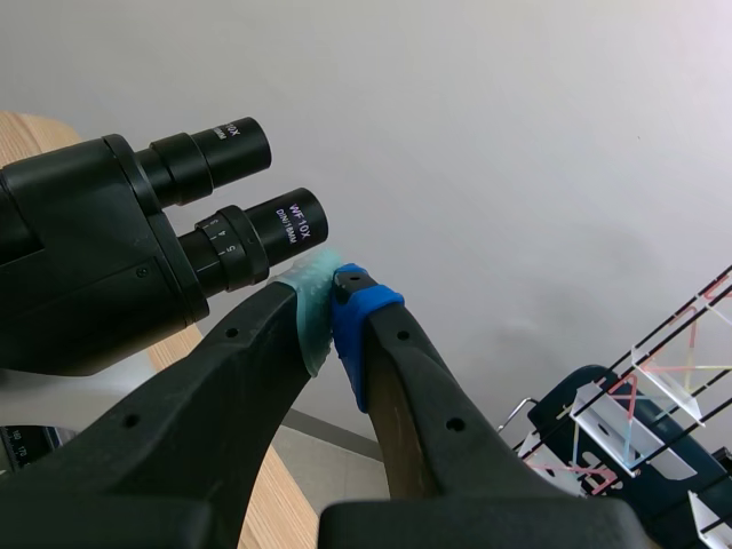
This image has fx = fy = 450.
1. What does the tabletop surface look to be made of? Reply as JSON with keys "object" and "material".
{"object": "tabletop", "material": "wood or wood-look laminate"}
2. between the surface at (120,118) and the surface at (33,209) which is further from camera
the surface at (120,118)
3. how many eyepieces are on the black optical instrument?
Two eyepieces
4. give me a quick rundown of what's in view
A black gripper with one teal and one blue covering at its fingertips is in front of a plain pale wall. On the left is a black binocular microscope head by a wood-grain table. At the lower right there's a dark rack-like structure with black rods and pink, white and blue pieces, next to a dark blue object.
